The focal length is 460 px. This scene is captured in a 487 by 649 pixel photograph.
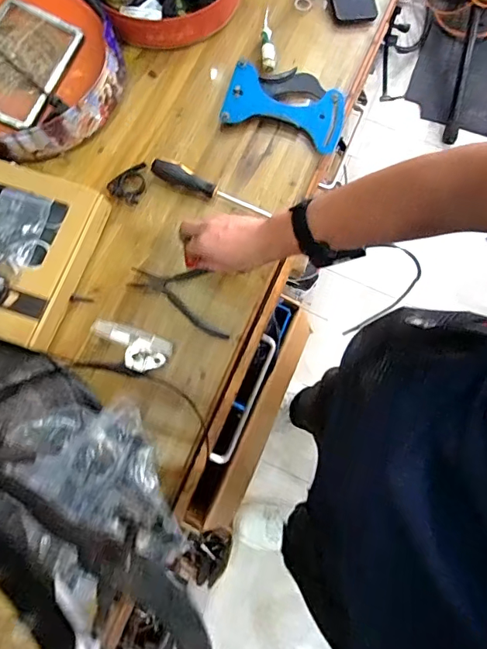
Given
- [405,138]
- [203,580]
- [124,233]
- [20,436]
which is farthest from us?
[405,138]

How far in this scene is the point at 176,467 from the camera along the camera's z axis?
636 mm

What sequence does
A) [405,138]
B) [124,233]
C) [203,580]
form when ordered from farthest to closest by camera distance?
[405,138]
[203,580]
[124,233]

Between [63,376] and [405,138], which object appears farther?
[405,138]

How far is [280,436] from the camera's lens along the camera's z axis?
58.18 inches

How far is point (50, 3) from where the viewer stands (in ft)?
2.055

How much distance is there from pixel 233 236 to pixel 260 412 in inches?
19.42

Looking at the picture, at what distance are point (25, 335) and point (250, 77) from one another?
0.508m

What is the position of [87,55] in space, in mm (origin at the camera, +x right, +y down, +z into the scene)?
(-240, -414, 632)

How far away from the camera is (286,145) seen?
2.281 feet

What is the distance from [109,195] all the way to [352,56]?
0.497 metres

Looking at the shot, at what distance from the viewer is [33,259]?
609mm

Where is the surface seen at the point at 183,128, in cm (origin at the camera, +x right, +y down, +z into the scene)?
(-9.9, -32.4, 69.6)

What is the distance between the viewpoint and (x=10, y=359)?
1.992 feet

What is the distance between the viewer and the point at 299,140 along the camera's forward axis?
0.694 m

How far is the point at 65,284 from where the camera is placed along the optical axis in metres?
0.640

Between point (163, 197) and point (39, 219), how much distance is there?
0.581 feet

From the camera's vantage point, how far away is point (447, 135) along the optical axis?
5.335 feet

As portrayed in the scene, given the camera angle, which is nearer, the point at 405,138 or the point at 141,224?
the point at 141,224

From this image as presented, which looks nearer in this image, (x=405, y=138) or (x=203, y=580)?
(x=203, y=580)

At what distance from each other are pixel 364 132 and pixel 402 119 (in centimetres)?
16.6

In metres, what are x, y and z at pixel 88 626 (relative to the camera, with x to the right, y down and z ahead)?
(-0.082, 0.152, 0.280)

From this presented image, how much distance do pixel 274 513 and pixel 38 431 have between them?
2.884ft
